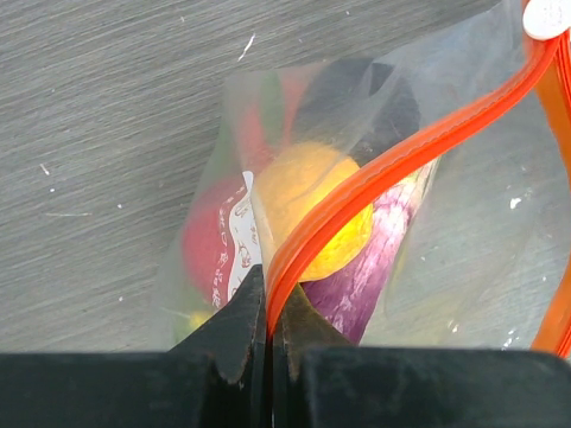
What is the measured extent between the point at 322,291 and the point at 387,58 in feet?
0.736

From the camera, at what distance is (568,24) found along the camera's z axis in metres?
0.133

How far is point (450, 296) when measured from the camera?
0.361m

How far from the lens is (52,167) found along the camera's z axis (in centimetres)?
36.3

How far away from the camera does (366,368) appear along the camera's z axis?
1.33 inches

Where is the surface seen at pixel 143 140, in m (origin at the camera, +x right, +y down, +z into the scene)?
(-0.112, -0.058, 0.364)

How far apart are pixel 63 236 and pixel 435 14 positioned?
1.114ft

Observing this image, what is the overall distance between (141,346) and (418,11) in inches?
13.40

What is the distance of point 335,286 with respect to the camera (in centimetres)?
22.0

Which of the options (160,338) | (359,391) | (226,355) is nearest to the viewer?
(359,391)

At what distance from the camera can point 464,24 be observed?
366 mm

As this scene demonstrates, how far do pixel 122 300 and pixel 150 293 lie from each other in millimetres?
22

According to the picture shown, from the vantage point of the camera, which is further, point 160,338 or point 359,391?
point 160,338

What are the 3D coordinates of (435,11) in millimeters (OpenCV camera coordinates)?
(117, -158, 366)

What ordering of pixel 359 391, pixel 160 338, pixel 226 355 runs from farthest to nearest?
1. pixel 160 338
2. pixel 226 355
3. pixel 359 391

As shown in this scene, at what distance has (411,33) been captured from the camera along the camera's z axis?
1.201ft

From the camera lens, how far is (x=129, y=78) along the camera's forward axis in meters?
0.365

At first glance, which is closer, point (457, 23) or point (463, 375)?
point (463, 375)

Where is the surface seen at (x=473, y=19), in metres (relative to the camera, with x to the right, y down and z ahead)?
(0.146, -0.152, 0.366)

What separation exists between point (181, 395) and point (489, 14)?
40.6 cm

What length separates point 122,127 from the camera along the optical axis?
1.194ft

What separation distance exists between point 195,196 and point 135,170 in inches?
2.02

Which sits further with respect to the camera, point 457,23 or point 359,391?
point 457,23
